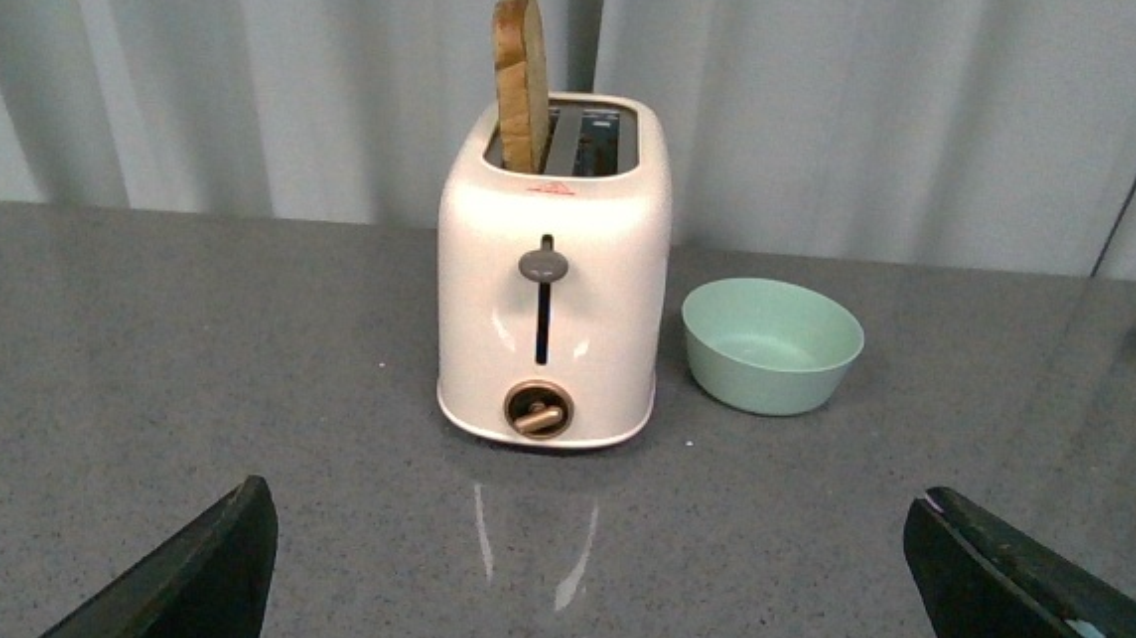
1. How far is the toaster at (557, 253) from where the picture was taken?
38.9 centimeters
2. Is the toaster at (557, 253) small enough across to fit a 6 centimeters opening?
no
